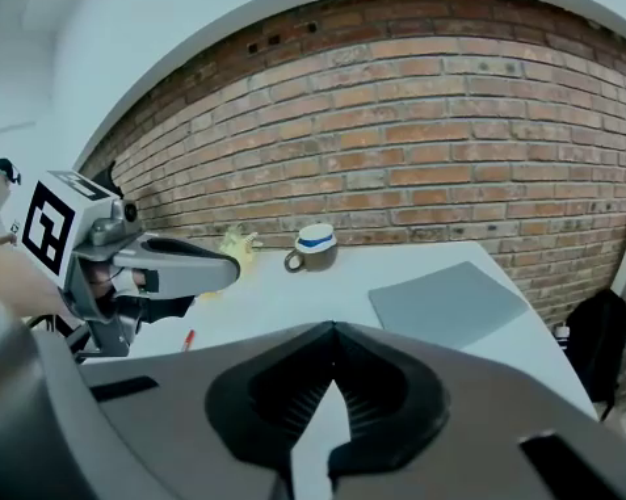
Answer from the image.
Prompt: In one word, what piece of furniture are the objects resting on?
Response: Table

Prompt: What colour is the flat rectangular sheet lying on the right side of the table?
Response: Grey

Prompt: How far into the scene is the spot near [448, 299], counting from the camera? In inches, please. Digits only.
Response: 11.2

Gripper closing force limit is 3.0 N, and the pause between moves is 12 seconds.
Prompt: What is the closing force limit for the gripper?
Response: 3.0 N

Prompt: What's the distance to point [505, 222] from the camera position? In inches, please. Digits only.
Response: 17.3

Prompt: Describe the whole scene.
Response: A white table stands against a brick wall, with a mug, a pale yellow object, a red pen and a flat grey sheet on it. A gripper's dark jaws fill the bottom of the view, and another gripper with a black-and-white marker reaches in from the left. A dark bag is off to the right of the table.

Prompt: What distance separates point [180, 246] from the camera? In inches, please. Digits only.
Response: 7.3

